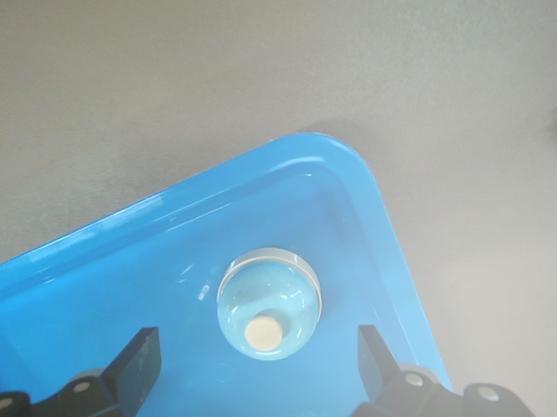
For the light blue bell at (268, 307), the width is 5.9 cm.
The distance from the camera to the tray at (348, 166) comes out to 16.5 cm.
